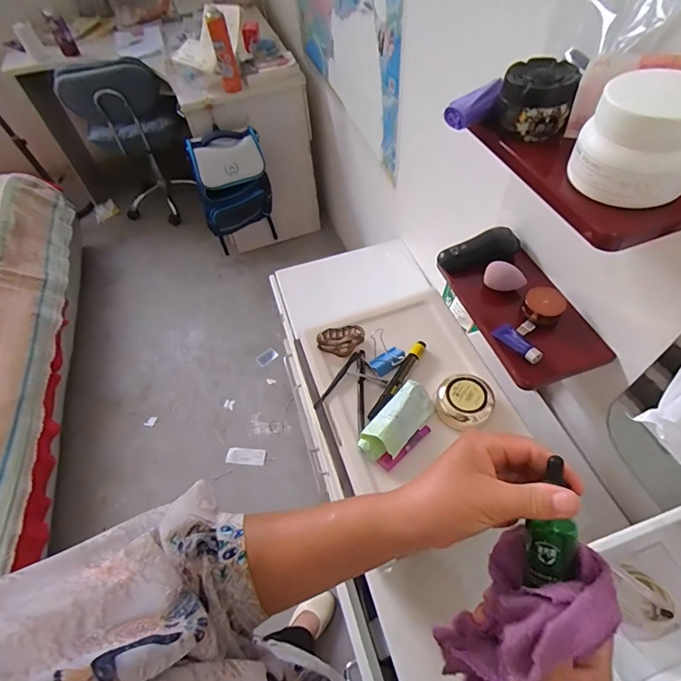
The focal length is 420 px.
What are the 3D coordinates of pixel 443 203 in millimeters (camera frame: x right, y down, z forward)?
(301, -399, 1213)

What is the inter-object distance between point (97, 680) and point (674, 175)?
0.484m

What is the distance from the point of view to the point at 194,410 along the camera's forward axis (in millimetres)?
1635

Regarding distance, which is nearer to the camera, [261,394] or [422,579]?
[422,579]

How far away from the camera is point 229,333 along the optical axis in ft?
6.270

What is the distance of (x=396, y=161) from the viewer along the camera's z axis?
1166mm

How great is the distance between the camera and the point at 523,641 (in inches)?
10.11

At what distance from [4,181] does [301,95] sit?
1.238 meters

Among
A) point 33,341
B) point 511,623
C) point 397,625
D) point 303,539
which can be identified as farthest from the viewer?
point 33,341

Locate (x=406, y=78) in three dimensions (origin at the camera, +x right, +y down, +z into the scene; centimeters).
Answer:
(15.7, -62.2, 98.6)

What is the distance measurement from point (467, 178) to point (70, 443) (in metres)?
1.696

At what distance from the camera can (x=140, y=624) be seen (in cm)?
26.4

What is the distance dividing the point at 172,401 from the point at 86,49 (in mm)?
1561

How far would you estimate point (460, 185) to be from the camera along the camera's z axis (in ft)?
3.864

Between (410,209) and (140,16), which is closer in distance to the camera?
(410,209)

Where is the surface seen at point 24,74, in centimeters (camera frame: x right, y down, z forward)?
(-106.6, -89.7, 140.1)

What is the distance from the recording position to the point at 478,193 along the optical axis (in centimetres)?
117.7

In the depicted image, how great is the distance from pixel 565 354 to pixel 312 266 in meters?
0.868

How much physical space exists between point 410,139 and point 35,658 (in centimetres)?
118.3

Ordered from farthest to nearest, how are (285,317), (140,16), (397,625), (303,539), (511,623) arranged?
1. (140,16)
2. (285,317)
3. (397,625)
4. (303,539)
5. (511,623)

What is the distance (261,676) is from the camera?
0.285 meters

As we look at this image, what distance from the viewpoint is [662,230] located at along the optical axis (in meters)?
0.341

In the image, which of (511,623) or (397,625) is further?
(397,625)
